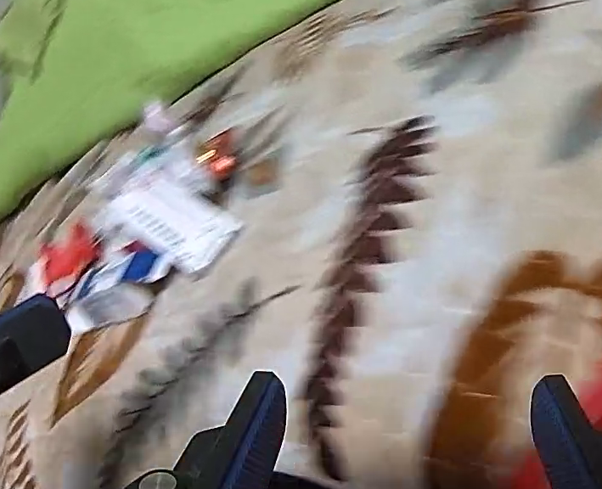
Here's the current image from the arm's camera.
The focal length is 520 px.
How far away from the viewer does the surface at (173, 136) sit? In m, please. 0.448 m
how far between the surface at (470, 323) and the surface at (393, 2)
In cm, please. 40.5 cm
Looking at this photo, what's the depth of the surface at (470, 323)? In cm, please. 23.3 cm
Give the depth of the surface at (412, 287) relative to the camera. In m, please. 0.262 m
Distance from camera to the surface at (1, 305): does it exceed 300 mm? yes
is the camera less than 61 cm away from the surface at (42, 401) yes
